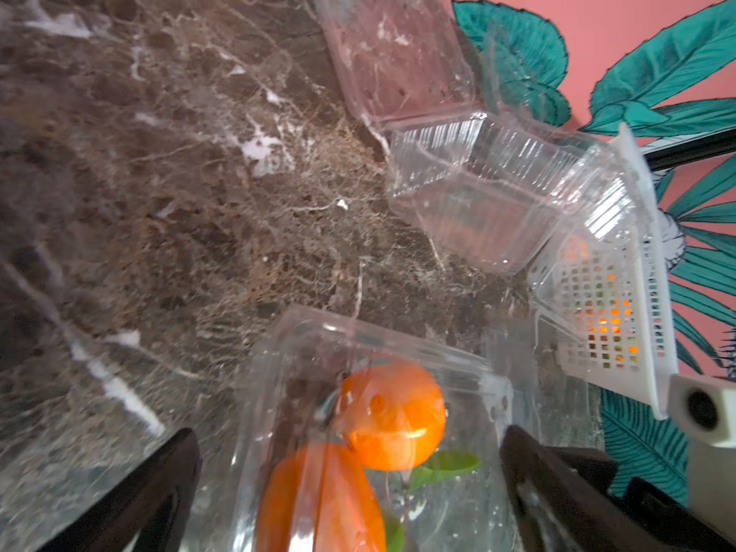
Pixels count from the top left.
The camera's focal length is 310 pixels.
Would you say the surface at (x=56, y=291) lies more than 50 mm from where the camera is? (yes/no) Yes.
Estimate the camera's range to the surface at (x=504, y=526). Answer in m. 0.328 m.
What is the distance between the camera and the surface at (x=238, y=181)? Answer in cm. 16.4 cm.
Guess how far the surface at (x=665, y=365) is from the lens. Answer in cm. 53.3 cm.
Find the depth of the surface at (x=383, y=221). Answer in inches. 9.5 in.
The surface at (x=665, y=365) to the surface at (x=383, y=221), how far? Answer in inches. 22.5 in.
